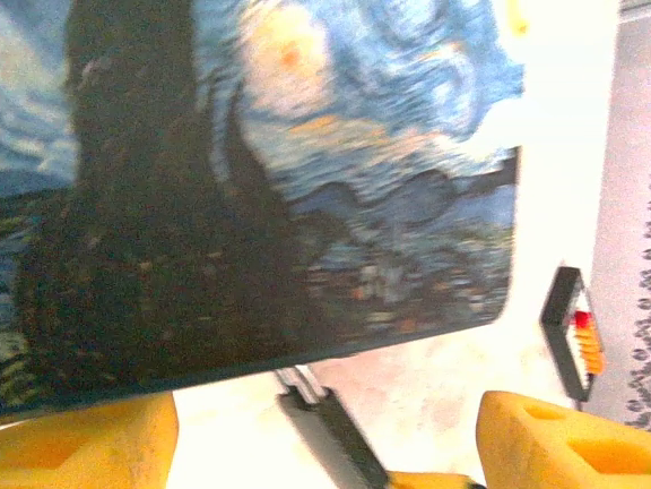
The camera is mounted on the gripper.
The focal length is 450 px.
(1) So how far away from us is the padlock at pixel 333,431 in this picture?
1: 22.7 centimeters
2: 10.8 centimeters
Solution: 2
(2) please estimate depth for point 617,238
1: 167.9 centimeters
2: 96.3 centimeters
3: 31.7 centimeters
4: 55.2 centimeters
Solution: 4
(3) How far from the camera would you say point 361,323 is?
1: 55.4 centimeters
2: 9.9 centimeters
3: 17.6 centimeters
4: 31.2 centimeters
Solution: 2
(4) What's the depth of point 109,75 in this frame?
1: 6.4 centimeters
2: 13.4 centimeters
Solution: 1
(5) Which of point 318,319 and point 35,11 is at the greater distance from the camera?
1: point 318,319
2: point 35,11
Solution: 1
